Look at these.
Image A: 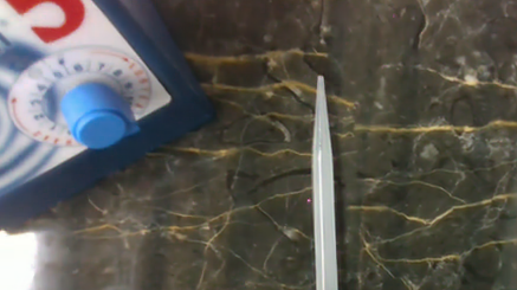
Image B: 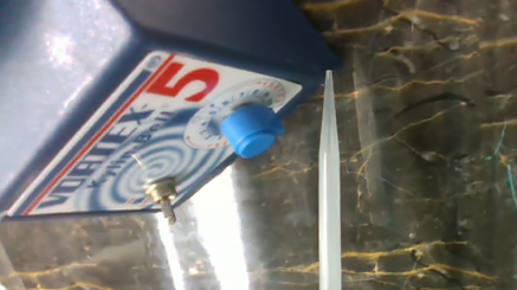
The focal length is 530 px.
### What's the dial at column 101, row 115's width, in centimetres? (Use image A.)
2.2 cm

